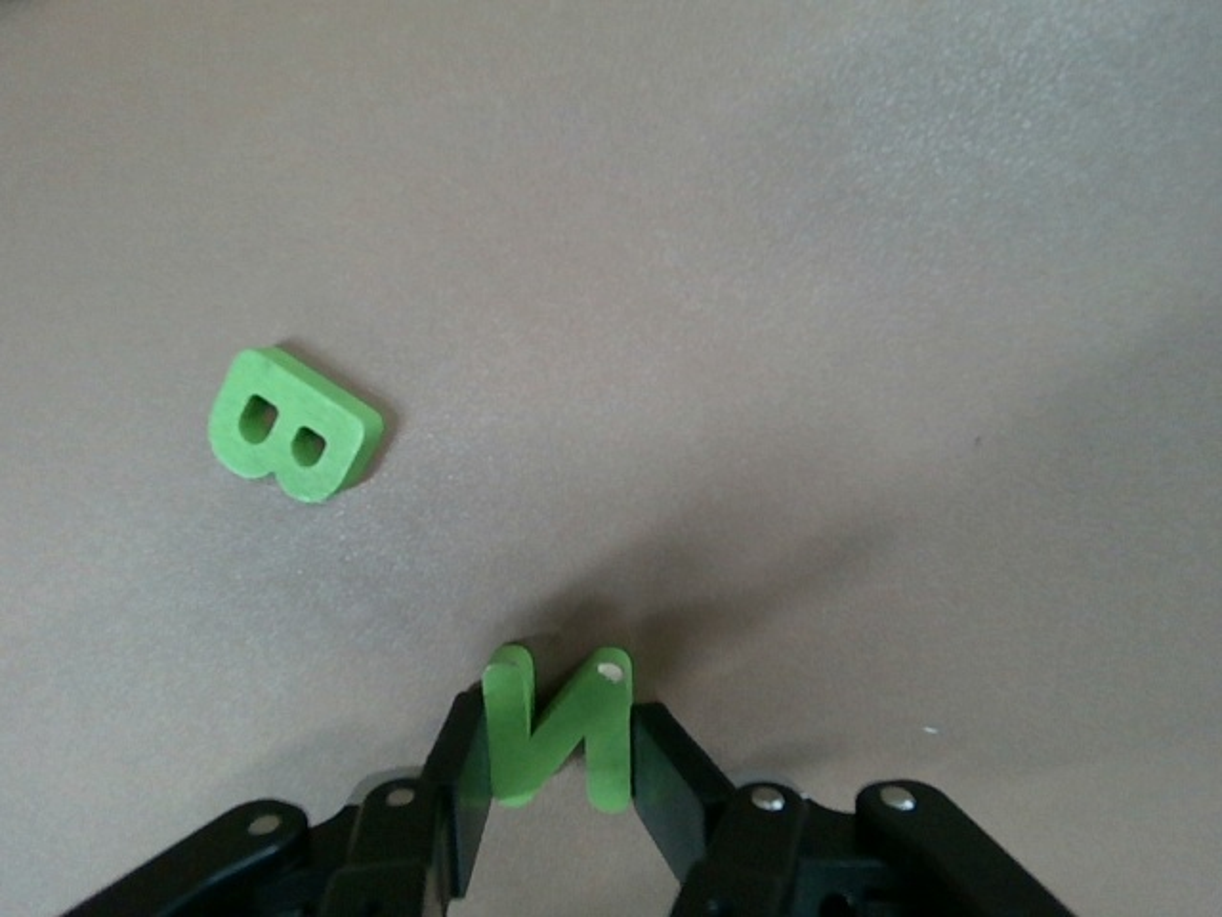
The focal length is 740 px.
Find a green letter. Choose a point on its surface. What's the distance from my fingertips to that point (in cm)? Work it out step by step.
Where the fingertips would meet: pixel (567, 730), depth ≈ 16.4 cm
Green letter: pixel (592, 711), depth ≈ 14.3 cm
Forward = object depth - fingertip depth = 14.3 - 16.4 = -2.1 cm
Right of the fingertips ≈ 0.6 cm
Down from the fingertips ≈ -1.1 cm
Total distance = sqrt(forward^2 + right^2 + down^2) = sqrt((-2.1)^2 + 0.6^2 + (-1.1)^2) = 2.4 cm
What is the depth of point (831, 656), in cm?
14.3
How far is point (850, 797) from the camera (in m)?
0.147
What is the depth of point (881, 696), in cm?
14.3
